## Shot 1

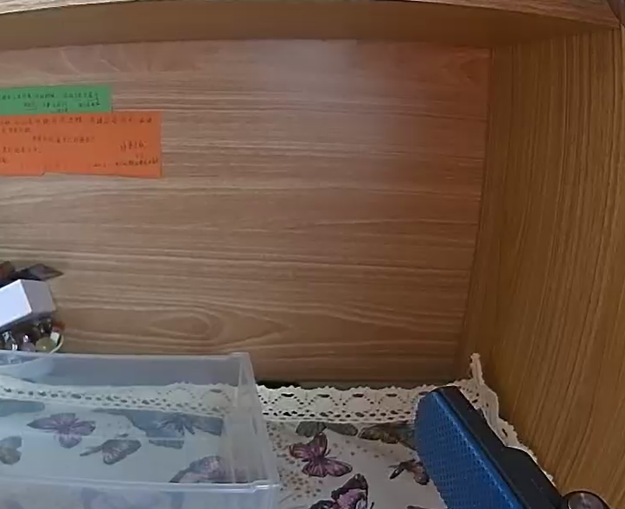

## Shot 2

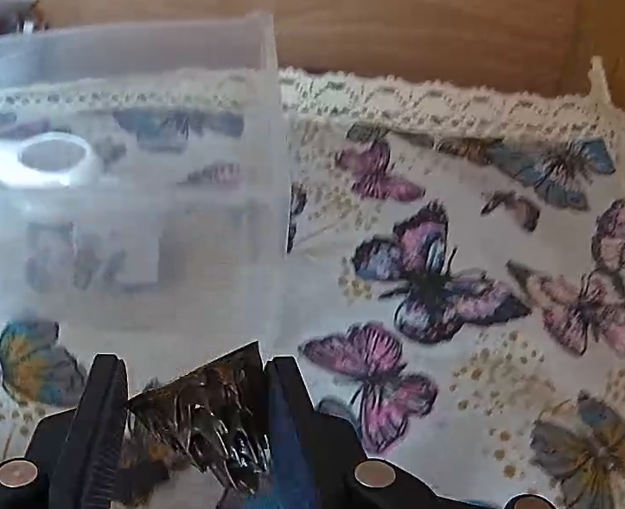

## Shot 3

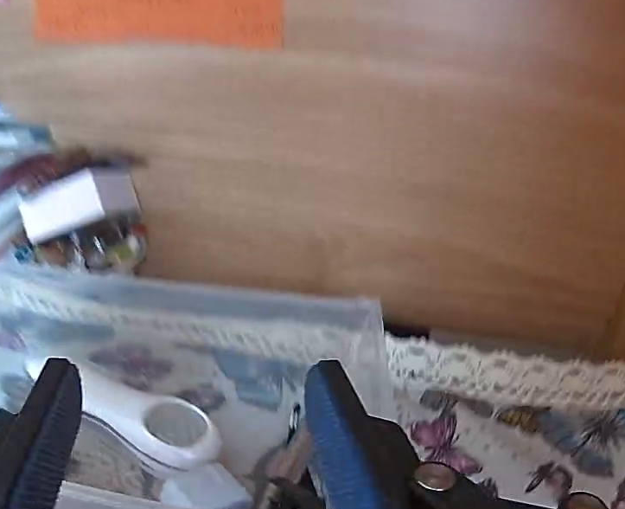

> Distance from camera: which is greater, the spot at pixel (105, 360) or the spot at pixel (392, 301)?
The spot at pixel (392, 301).
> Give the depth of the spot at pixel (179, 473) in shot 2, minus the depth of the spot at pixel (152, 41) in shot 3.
-205 millimeters.
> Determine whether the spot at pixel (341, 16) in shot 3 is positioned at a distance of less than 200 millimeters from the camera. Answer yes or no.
No.
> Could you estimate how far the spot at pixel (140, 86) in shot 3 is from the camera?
Approximately 391 millimeters.
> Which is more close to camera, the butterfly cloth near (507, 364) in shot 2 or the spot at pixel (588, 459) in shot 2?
The spot at pixel (588, 459) in shot 2.
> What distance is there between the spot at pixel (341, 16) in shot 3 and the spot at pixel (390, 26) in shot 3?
Approximately 35 millimeters.
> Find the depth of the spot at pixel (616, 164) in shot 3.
Approximately 365 millimeters.
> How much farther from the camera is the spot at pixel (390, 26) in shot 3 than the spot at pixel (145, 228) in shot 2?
182 millimeters.
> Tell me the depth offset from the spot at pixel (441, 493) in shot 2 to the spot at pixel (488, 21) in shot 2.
Approximately 206 millimeters.
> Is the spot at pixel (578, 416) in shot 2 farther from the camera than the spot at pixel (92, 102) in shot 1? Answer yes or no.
No.
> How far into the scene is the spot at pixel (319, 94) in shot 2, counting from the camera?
Approximately 334 millimeters.
